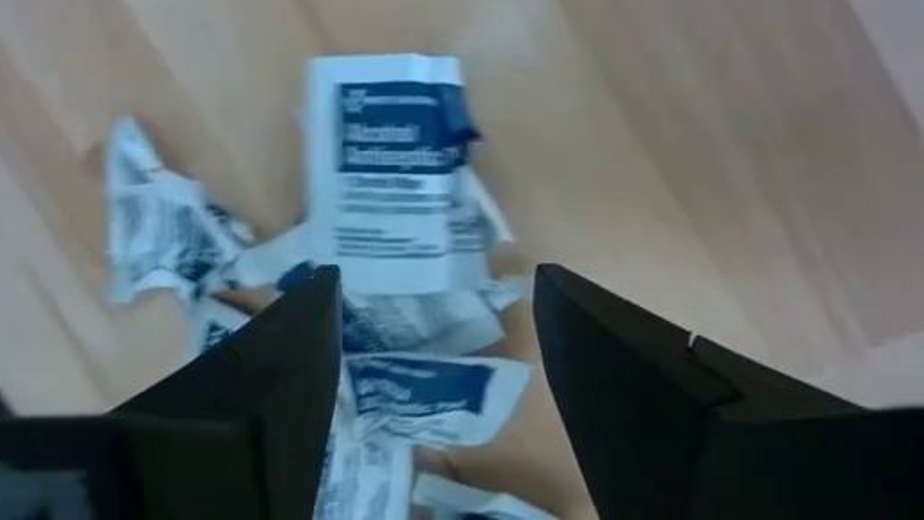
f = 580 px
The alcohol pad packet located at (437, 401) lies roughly 4.6 centimetres from the fingertips.
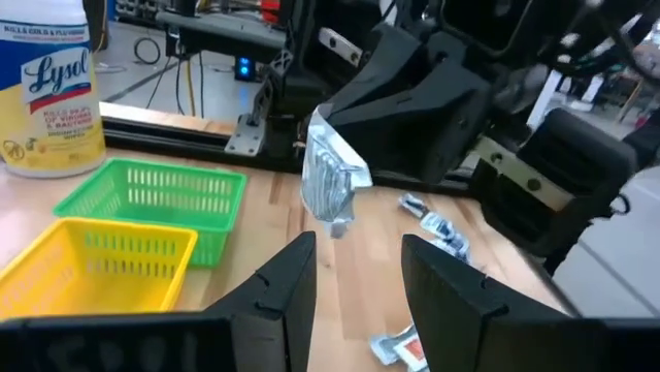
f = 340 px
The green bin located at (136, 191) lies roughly 37.2 centimetres from the fingertips.
